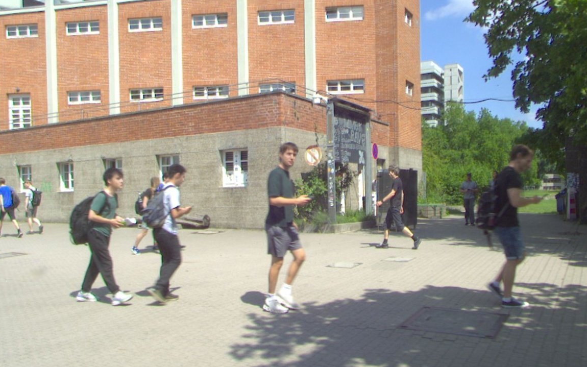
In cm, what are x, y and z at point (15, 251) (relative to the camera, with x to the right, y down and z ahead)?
(-664, 157, 1190)

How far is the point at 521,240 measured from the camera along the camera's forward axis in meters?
5.48

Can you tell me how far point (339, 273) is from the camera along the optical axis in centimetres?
821

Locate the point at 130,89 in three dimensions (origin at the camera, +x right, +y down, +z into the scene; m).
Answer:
(-8.11, -4.52, 25.04)

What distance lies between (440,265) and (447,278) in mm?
1277

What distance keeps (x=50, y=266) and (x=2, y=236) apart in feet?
23.7

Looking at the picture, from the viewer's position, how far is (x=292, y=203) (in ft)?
18.2

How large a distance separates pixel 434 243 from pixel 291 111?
6.49 m

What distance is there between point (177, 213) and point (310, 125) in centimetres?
1103

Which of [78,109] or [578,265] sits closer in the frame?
[578,265]

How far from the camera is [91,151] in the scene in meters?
20.1

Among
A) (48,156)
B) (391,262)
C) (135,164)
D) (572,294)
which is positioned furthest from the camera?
(48,156)

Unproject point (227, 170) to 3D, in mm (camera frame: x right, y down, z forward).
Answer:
(-2217, -415, 16868)

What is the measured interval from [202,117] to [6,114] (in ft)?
47.5

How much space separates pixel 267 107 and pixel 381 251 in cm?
696

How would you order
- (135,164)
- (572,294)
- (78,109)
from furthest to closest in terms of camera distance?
(78,109) > (135,164) > (572,294)

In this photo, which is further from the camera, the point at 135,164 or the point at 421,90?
the point at 421,90

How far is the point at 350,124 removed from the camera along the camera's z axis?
16141 mm

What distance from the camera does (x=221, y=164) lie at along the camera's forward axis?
16.7m

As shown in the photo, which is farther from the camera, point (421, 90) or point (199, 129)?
point (421, 90)

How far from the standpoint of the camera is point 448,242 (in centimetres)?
1183

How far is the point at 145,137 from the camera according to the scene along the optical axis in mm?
18519

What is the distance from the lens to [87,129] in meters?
20.2
